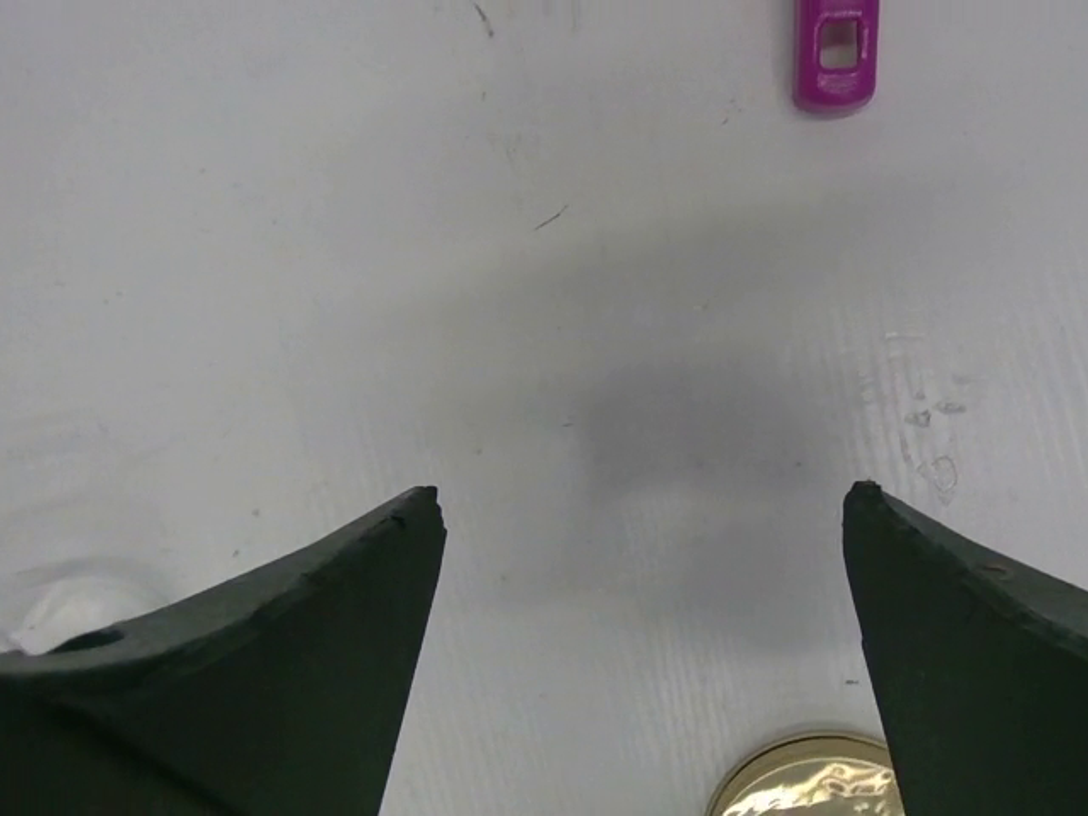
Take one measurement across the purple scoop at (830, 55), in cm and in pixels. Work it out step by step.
True size ≈ 2.1 cm
Edges: (798, 55), (875, 57)
Size in pixels = sqrt((875 - 798)^2 + (57 - 55)^2) = 77 px
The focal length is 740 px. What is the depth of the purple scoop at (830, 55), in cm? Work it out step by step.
Depth = focal length * true size / size in pixels = 740 * 2.1 / 77 = 20.2 cm
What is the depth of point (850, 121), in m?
0.223
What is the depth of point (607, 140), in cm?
23.4
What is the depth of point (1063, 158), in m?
0.214
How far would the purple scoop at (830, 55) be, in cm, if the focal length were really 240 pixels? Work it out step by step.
Depth = focal length * true size / size in pixels = 240 * 2.1 / 77 = 6.5 cm
